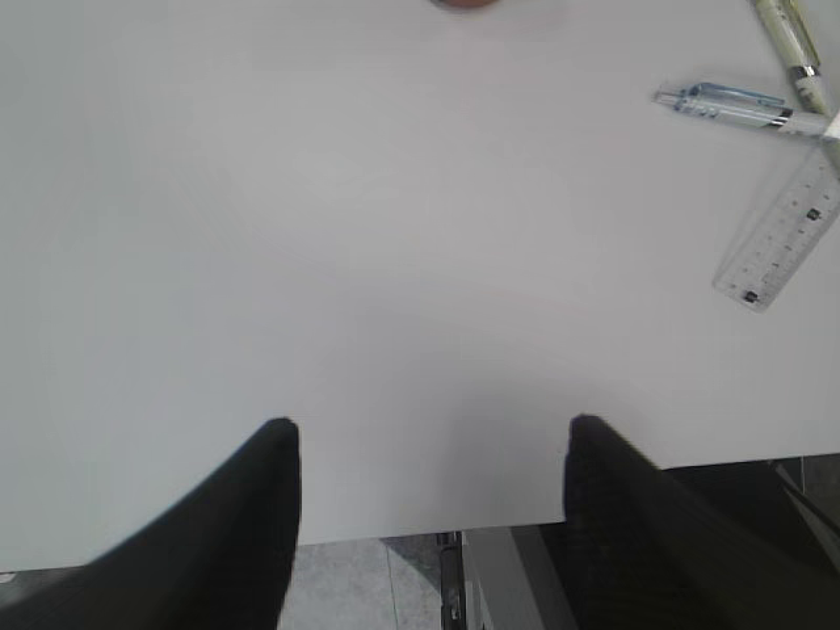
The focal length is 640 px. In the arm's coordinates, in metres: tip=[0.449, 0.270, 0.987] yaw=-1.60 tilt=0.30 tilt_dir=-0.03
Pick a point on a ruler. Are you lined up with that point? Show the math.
Ruler: at (784, 239)
Going straight down, the gripper lands at: (426, 324)
Gap right in the image ≈ 0.183 m
Gap up in the image ≈ 0.047 m
Image right, in the arm's axes = (cos(yaw), sin(yaw)) = (cos(-1.60), sin(-1.60)) = (-0.029, -1.000)
Image up, in the arm's axes = (-sin(yaw), cos(yaw)) = (1.000, -0.029)
Move = gap right * image right + gap up * image up = 0.183 * (-0.029, -1.000) + 0.047 * (1.000, -0.029) = (0.042, -0.184) m
New position = tip + move = (0.449, 0.270) + (0.042, -0.184) = (0.491, 0.086) m
Distance to move = sqrt(0.042^2 + (-0.184)^2) = 0.189 m
Lined up (within 0.02 m)? 0.189 >= 0.02, so no
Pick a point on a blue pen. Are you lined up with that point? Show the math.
Blue pen: at (735, 106)
Going straight down, the gripper lands at: (426, 324)
Gap right in the image ≈ 0.153 m
Gap up in the image ≈ 0.113 m
Image right, in the arm's axes = (cos(yaw), sin(yaw)) = (cos(-1.60), sin(-1.60)) = (-0.029, -1.000)
Image up, in the arm's axes = (-sin(yaw), cos(yaw)) = (1.000, -0.029)
Move = gap right * image right + gap up * image up = 0.153 * (-0.029, -1.000) + 0.113 * (1.000, -0.029) = (0.109, -0.156) m
New position = tip + move = (0.449, 0.270) + (0.109, -0.156) = (0.558, 0.114) m
Distance to move = sqrt(0.109^2 + (-0.156)^2) = 0.190 m
Lined up (within 0.02 m)? 0.190 >= 0.02, so no
